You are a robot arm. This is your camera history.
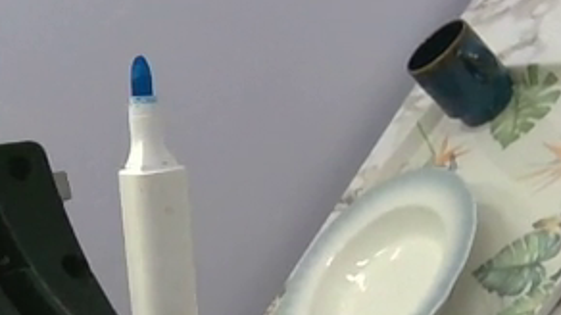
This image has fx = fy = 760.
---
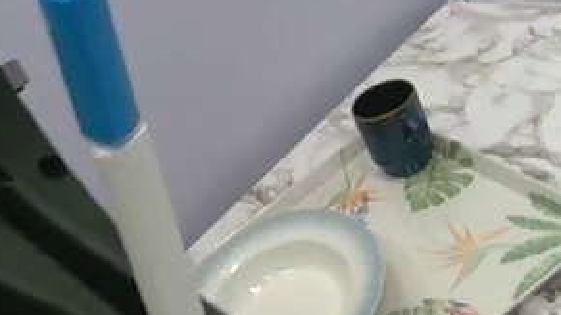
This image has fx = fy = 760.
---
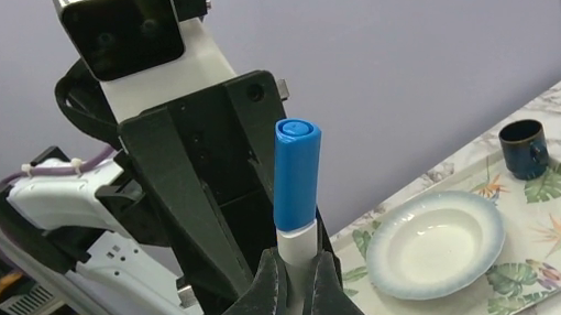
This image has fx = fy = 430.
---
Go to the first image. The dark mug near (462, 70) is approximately 63 mm in width.
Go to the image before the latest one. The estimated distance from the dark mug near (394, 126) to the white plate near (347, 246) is 129 mm.
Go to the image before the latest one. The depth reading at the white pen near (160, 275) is 167 mm.
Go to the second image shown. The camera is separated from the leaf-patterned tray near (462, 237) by 666 mm.
